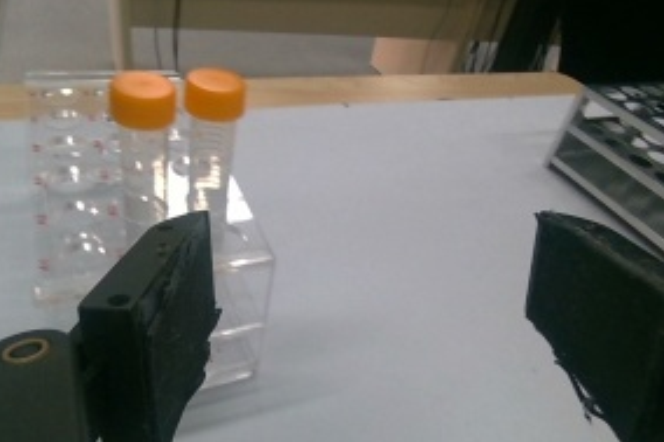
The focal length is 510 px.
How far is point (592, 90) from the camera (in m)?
0.39
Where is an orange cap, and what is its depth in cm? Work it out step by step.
Pixel: (143, 92)
Opposite edges: (111, 100), (174, 100)
Span in pixels = 174 - 111 = 63 px
Real span: about 1.9 cm
Depth = focal length * real span / span in pixels = 510 * 1.9 / 63 = 15.4 cm
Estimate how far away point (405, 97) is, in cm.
53.6
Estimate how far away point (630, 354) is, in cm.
7.6
